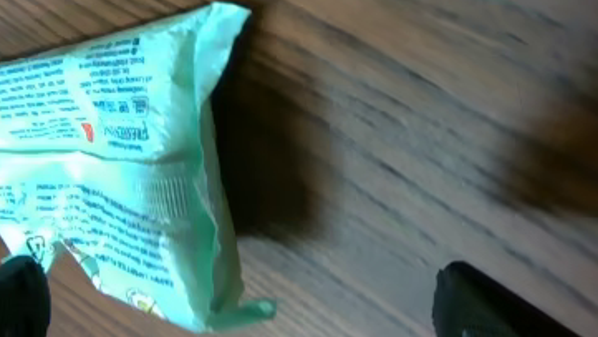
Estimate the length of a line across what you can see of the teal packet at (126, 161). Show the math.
Physical size: about 6.7 cm
Edge pixels: (97, 40), (164, 319)
Size in pixels = sqrt((164 - 97)^2 + (319 - 40)^2) = 287 px
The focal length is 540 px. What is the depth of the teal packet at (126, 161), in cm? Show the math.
Distance from the camera = focal length * physical size / size in pixels = 540 * 6.7 / 287 = 12.6 cm
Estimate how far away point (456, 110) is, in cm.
10.2
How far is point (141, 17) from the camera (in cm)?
13.9
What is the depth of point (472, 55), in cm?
9.6
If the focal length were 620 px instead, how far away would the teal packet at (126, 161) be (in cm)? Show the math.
Distance from the camera = focal length * physical size / size in pixels = 620 * 6.7 / 287 = 14.5 cm
